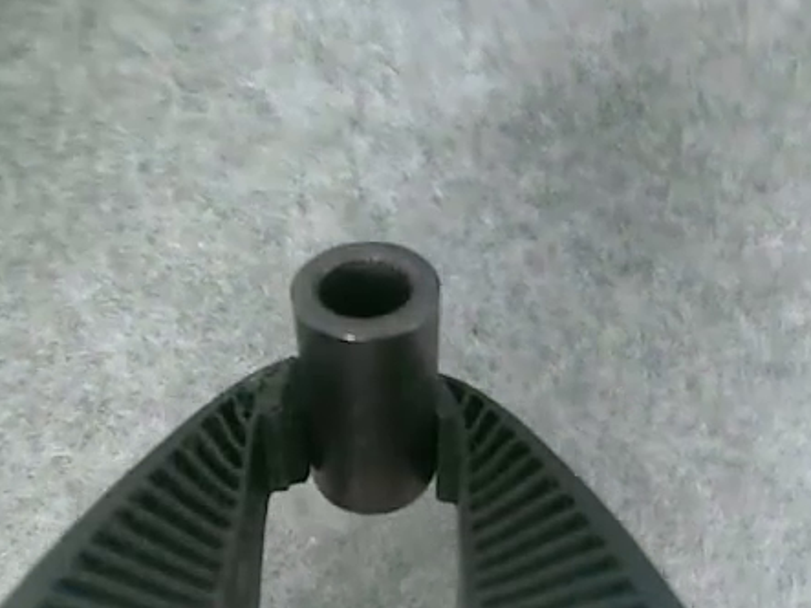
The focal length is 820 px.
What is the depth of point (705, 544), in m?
0.282
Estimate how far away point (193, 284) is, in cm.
27.7
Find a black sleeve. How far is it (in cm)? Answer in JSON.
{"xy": [365, 369], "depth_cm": 11.3}
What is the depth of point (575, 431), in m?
0.282
